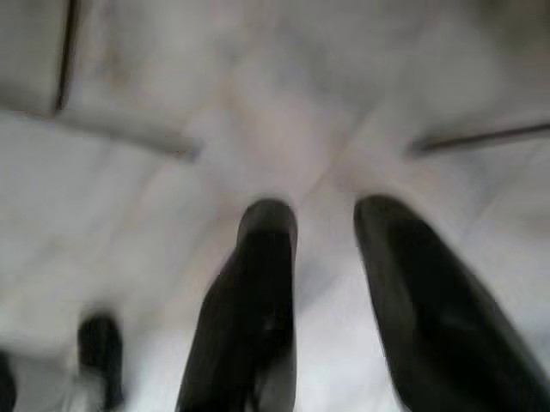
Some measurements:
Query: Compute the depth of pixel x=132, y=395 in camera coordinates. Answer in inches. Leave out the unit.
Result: 24.0
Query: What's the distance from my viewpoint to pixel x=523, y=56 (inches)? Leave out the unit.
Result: 33.2
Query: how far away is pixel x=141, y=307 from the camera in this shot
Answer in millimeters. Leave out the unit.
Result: 632
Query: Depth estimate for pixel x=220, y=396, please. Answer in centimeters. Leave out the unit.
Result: 7.8
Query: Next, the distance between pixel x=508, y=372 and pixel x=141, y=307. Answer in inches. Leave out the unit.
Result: 25.9
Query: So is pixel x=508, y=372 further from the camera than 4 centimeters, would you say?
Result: yes
